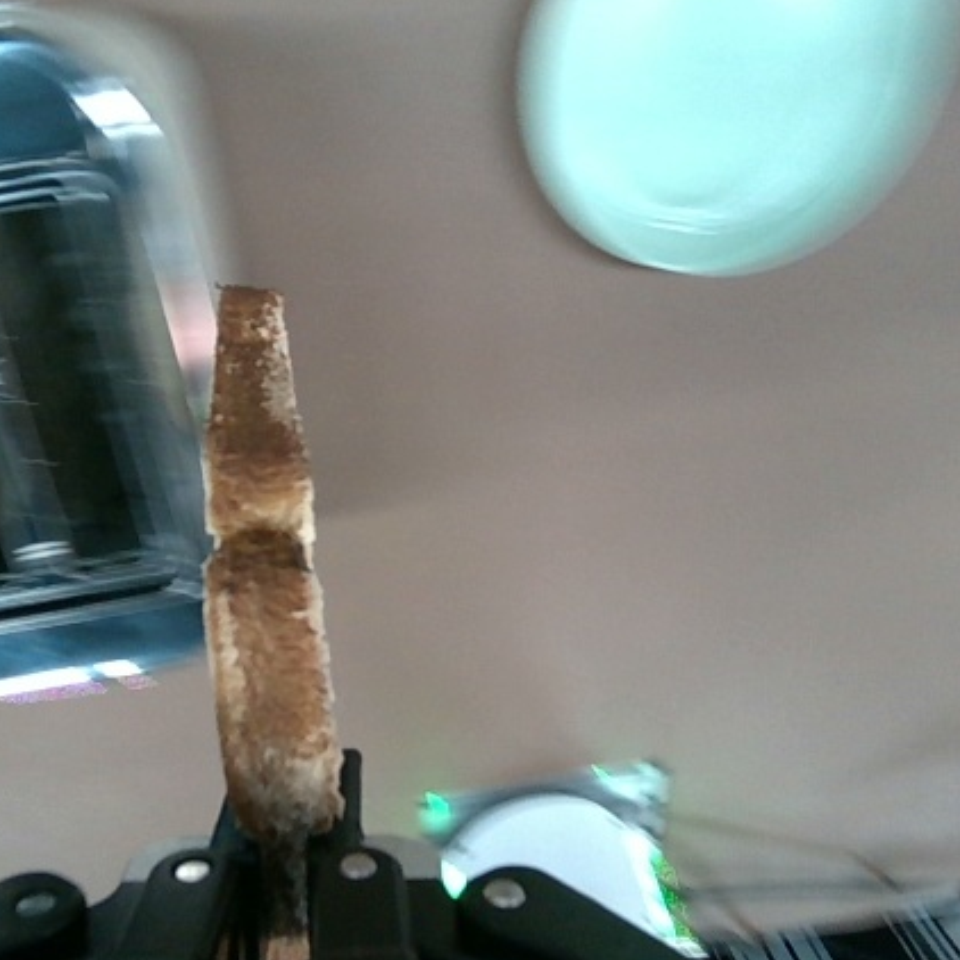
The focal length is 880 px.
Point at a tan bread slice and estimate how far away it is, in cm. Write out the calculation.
Pixel: (262, 572)
Endpoints: (208, 640), (323, 628)
Apparent size = √((323 - 208)² + (640 - 628)²) = 116 px
Physical size ≈ 1.7 cm
Distance from the camera = focal length × physical size / apparent size = 880 × 1.7 / 116 = 12.9 cm
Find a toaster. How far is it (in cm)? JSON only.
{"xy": [78, 367], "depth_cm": 30.4}
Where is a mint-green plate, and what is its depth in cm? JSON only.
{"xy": [735, 83], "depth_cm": 44.5}
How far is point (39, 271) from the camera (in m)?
0.288
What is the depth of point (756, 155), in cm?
46.3
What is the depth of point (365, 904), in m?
0.107
